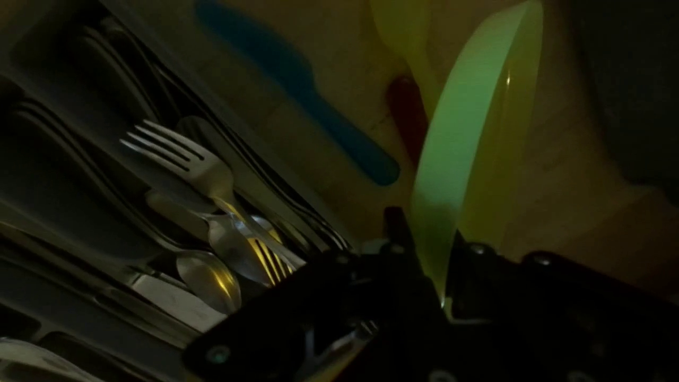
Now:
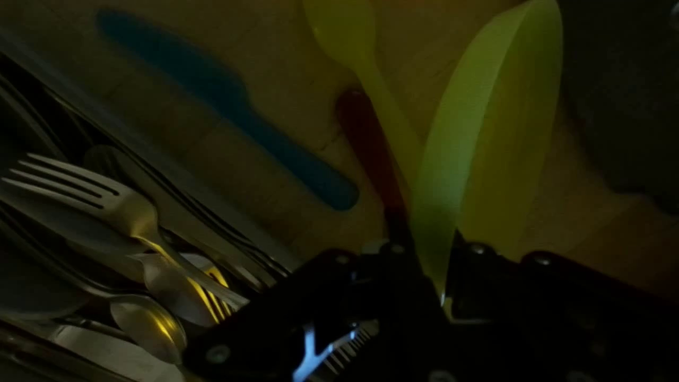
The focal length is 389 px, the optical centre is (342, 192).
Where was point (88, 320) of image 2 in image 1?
[157, 272]
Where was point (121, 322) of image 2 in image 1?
[184, 275]
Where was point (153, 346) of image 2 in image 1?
[210, 297]
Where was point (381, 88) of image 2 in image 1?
[428, 77]
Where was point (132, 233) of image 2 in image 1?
[211, 194]
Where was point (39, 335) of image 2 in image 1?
[120, 280]
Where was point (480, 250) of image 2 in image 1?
on the gripper
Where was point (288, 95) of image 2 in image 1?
[347, 79]
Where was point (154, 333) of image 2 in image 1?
[212, 286]
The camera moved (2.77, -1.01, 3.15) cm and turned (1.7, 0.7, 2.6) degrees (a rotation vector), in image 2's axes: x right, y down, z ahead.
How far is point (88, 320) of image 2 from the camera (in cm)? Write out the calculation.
Match in image 1: (157, 272)
Lens distortion: small
With the camera's turn undone = (157, 272) rotated by (-1.7, -0.7, -2.6) degrees = (154, 293)
Disparity in x = 154 − 88 = 66 px
Pixels from centre = 154 − 342 = -188 px
Depth = (focal length × move right − pixels from centre × move ahead) ÷ disparity = (389 × 2.77 − (-188) × 3.15) ÷ 66 = (1077.53 − (-592.2)) ÷ 66 = 1669.73 ÷ 66 = 25.3 cm
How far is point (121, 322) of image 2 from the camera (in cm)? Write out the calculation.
Match in image 1: (184, 275)
Lens distortion: small
With the camera's turn undone = (184, 275) rotated by (-1.7, -0.7, -2.6) degrees = (182, 295)
Disparity in x = 182 − 121 = 61 px
Pixels from centre = 182 − 342 = -160 px
Depth = (focal length × move right − pixels from centre × move ahead) ÷ disparity = (389 × 2.77 − (-160) × 3.15) ÷ 61 = (1077.53 − (-504)) ÷ 61 = 1581.53 ÷ 61 = 25.9 cm
